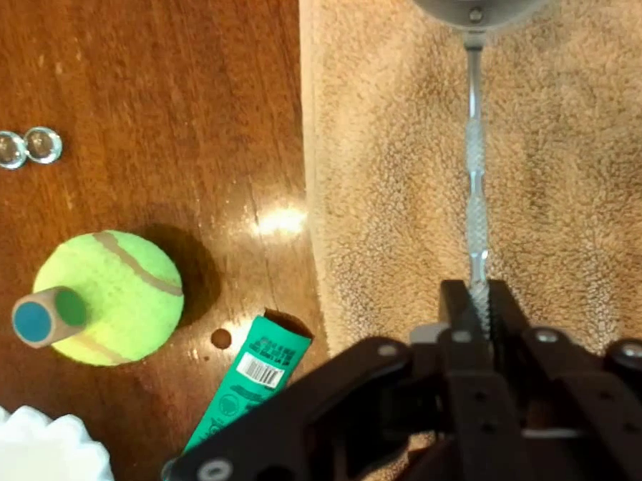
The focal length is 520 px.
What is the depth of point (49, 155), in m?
0.274
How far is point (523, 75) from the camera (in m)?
0.245
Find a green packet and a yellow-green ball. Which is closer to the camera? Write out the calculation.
Green packet: pixel (274, 347), depth ≈ 26.8 cm
Yellow-green ball: pixel (109, 265), depth ≈ 22.8 cm
Depths: 22.8 < 26.8
Answer: yellow-green ball
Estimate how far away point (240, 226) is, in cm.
27.4
